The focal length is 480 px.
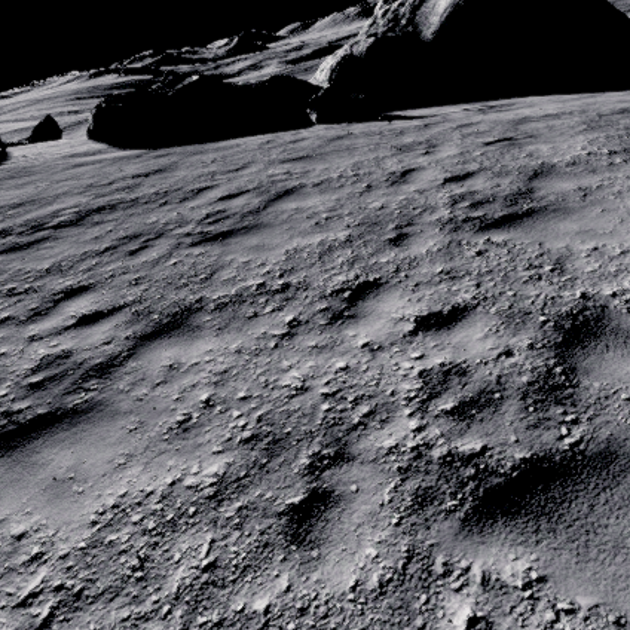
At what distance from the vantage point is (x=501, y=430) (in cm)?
326

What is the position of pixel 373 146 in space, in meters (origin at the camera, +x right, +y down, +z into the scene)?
(1.29, -3.71, 10.71)

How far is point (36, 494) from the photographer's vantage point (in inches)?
139

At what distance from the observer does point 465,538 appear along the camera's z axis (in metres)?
2.65

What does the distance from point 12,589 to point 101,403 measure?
5.63 ft

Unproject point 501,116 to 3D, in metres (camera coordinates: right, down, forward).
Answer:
(4.43, -4.70, 11.58)

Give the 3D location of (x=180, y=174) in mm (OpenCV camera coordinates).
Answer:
(-3192, -3310, 11374)

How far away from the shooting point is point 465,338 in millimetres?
4212

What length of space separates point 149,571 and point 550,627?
7.26 ft

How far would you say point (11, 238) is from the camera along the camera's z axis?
9322mm

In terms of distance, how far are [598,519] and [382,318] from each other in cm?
253

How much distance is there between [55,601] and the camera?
2.76 m

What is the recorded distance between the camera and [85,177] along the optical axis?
12836mm

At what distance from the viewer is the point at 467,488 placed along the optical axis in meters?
2.92

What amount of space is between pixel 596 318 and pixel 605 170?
3.98 meters

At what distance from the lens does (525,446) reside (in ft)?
10.2

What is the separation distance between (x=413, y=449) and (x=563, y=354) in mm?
1543

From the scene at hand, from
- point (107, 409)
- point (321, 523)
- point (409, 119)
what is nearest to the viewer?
point (321, 523)

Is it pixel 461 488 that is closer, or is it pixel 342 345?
pixel 461 488

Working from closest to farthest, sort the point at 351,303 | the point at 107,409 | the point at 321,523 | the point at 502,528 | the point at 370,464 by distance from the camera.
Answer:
the point at 502,528 → the point at 321,523 → the point at 370,464 → the point at 107,409 → the point at 351,303

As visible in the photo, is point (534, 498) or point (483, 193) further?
point (483, 193)

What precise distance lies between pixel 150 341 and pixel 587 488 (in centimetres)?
420
